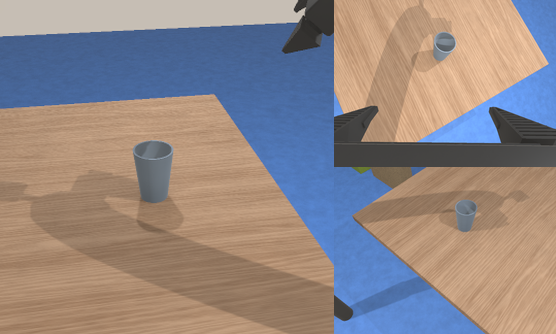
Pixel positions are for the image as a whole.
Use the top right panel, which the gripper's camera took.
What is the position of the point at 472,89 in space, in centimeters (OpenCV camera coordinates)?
(10.0, 2.0, 47.6)

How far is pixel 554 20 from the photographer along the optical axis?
189.3 cm

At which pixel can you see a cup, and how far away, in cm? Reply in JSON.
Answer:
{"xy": [444, 45], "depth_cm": 45.2}

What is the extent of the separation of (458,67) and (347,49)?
365mm

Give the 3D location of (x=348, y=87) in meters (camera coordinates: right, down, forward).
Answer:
(-0.287, 0.013, 0.386)

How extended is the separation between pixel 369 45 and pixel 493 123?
1306 millimetres

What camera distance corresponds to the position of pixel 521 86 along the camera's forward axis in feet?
4.985

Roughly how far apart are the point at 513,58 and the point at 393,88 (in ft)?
1.604

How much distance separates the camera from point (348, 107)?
1.231ft

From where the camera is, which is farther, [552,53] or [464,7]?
[552,53]

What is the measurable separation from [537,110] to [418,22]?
164.3 centimetres

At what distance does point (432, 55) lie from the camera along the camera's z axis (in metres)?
0.467

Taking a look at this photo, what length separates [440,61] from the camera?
1.541 ft

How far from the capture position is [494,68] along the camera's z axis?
0.517 metres

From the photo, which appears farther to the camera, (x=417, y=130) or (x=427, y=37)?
(x=427, y=37)

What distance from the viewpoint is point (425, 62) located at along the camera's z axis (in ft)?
1.495

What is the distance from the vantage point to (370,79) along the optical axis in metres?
0.404

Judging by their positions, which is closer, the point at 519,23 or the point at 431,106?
the point at 431,106
